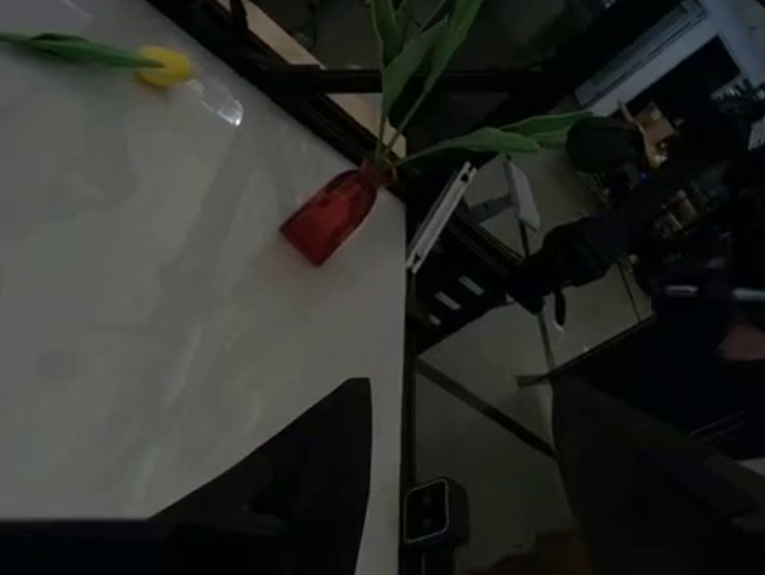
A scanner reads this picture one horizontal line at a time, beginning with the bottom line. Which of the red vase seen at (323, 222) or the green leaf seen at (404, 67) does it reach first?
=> The red vase.
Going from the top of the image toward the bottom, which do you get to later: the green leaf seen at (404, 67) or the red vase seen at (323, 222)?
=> The red vase.
